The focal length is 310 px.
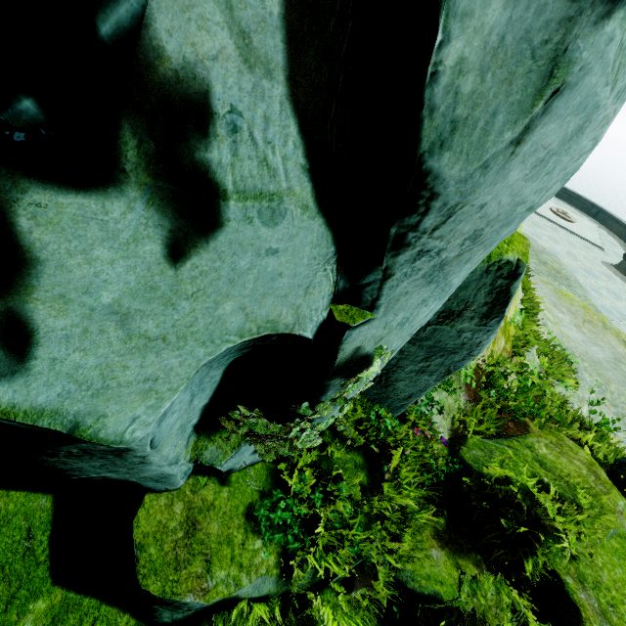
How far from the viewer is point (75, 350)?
131 centimetres

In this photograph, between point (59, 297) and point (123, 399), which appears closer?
point (59, 297)

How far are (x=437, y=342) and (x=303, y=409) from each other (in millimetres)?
1890

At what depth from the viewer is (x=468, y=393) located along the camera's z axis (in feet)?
18.7

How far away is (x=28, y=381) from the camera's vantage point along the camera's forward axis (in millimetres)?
1252

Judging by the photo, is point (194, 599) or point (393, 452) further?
point (393, 452)

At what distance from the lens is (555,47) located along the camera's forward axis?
1.34 m

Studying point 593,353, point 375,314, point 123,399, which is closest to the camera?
point 123,399

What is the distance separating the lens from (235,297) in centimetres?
165

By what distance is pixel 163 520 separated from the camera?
303 cm

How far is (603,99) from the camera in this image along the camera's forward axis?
1669mm

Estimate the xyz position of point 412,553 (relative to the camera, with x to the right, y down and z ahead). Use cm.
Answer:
(114, 275, 359)

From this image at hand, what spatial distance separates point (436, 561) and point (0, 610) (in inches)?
178

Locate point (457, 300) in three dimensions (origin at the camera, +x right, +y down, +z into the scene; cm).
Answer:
(158, -13, 342)

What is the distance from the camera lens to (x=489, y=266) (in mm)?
3211

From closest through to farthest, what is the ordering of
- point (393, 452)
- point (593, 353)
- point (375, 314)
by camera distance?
point (375, 314), point (393, 452), point (593, 353)

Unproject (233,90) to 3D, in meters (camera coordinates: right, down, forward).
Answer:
(-0.32, -0.88, 1.24)

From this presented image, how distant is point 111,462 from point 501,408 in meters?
6.18

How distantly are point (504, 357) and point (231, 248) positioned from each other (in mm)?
6289

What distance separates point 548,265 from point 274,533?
15.5 metres

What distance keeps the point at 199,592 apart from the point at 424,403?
386cm

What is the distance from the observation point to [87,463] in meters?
2.34
